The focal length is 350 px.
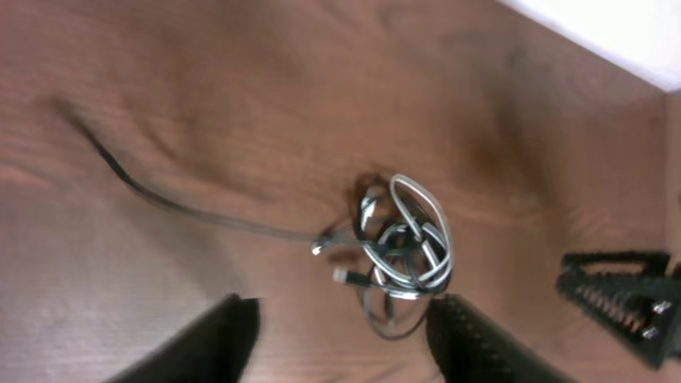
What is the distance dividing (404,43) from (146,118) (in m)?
0.32

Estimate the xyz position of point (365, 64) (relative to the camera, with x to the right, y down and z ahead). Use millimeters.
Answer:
(27, -155, 419)

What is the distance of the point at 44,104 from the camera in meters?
0.28

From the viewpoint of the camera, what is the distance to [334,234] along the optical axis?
39.1 centimetres

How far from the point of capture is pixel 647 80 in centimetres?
76.4

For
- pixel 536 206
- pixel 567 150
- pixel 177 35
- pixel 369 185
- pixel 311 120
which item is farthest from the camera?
pixel 567 150

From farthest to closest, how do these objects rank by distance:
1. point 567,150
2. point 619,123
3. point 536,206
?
point 619,123 → point 567,150 → point 536,206

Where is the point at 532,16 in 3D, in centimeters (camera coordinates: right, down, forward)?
(31.5, -29.2, 57.0)

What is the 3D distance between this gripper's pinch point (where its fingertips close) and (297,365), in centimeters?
31.2

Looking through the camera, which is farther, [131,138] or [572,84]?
[572,84]

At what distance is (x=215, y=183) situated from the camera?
0.33m

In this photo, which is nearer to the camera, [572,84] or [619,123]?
[572,84]

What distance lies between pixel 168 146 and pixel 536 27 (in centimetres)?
60.9

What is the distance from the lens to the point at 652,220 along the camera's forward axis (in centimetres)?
75.4

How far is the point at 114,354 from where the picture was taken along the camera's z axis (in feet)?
0.95

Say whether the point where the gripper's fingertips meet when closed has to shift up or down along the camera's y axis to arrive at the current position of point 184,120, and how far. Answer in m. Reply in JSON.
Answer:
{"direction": "up", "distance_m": 0.100}

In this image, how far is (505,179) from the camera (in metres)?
0.53

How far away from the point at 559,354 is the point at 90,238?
0.69m

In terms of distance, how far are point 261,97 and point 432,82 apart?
0.24 metres

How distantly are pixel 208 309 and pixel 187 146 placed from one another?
0.508 ft

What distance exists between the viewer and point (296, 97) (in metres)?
0.38

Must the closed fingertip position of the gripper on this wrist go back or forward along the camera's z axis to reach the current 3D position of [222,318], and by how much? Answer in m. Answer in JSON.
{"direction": "back", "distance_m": 0.018}

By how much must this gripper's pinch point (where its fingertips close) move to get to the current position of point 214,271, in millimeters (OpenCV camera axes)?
(-122, 43, 235)

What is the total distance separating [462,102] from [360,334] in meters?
0.34

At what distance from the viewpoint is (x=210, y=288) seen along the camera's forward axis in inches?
12.89

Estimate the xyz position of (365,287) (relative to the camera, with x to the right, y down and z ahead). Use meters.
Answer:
(0.026, 0.113, 0.406)
